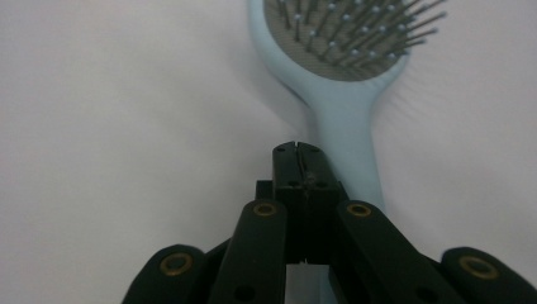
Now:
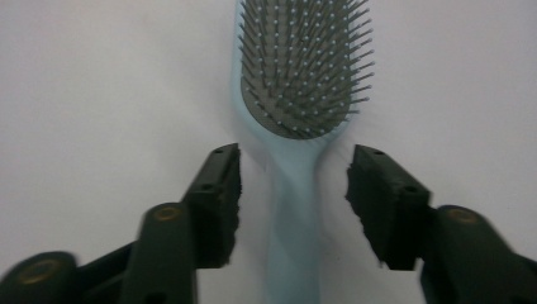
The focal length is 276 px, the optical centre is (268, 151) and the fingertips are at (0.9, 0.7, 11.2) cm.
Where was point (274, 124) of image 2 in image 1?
[314, 61]
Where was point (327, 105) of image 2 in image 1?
[384, 34]
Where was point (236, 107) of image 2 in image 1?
[259, 42]
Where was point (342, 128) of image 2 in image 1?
[402, 65]
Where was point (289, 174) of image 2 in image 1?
[339, 122]
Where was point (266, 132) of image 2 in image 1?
[305, 72]
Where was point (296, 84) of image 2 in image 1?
[341, 6]
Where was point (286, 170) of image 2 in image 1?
[336, 118]
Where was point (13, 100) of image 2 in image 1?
out of view
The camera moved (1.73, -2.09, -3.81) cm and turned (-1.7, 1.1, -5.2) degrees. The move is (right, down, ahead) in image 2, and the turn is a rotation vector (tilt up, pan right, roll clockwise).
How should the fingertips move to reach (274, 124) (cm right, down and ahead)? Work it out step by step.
Same point in image 1: (314, 61)
Lens distortion: small
With the camera's turn undone = (314, 61) rotated by (1.7, -1.1, 5.2) degrees = (317, 57)
Parallax in y = 57 - 124 = -67 px
Pixels from centre = 57 - 151 = -94 px
Depth = (focal length * move down - pixels from centre * move ahead) / parallax = (276 * (-2.09) - (-94) * (-3.81)) / (-67) = (-576.84 - 358.14) / (-67) = -934.98 / (-67) = 14.0 cm
Right of the camera = (x - centre x) * depth / focal length = (274 - 268) * 14.0 / 276 = 0.3 cm
Down from the camera = (y - centre y) * depth / focal length = (124 - 151) * 14.0 / 276 = -1.4 cm
Offset = (right, down, depth) - fingertips = (0.3, -1.4, 14.0) - (0.9, 0.7, 11.2) = (-0.6, -2.1, 2.8) cm
Between the fingers? no
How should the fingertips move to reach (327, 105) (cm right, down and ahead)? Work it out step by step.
Same point in image 1: (384, 34)
Lens distortion: small
With the camera's turn undone = (384, 34) rotated by (1.7, -1.1, 5.2) degrees = (390, 36)
Parallax in y = 36 - 105 = -69 px
Pixels from centre = 36 - 151 = -115 px
Depth = (focal length * move down - pixels from centre * move ahead) / parallax = (276 * (-2.09) - (-115) * (-3.81)) / (-69) = (-576.84 - 438.15) / (-69) = -1014.99 / (-69) = 14.7 cm
Right of the camera = (x - centre x) * depth / focal length = (327 - 268) * 14.7 / 276 = 3.1 cm
Down from the camera = (y - centre y) * depth / focal length = (105 - 151) * 14.7 / 276 = -2.4 cm
Offset = (right, down, depth) - fingertips = (3.1, -2.4, 14.7) - (0.9, 0.7, 11.2) = (2.2, -3.1, 3.5) cm
Between the fingers? no
